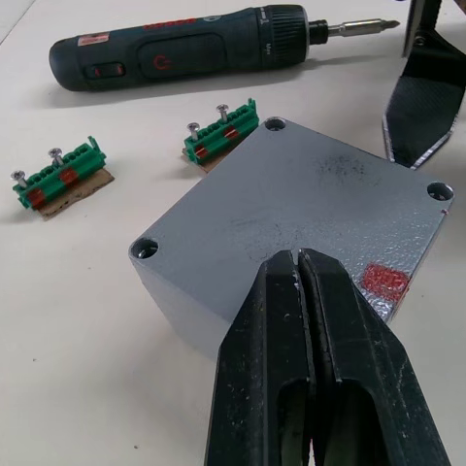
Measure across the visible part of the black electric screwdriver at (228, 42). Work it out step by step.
Physical span: about 23.4 cm
Endpoints: (51, 65), (392, 21)
Span in the image = sqrt((392 - 51)^2 + (65 - 21)^2) = 344 px
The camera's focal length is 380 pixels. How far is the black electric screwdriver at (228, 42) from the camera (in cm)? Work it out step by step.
Depth = focal length * physical span / span in the image = 380 * 23.4 / 344 = 25.8 cm
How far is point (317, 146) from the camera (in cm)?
13.6
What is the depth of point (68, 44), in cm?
24.6
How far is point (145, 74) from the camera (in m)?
0.253
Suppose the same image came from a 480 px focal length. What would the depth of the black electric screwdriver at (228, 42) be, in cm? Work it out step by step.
Depth = focal length * physical span / span in the image = 480 * 23.4 / 344 = 32.7 cm
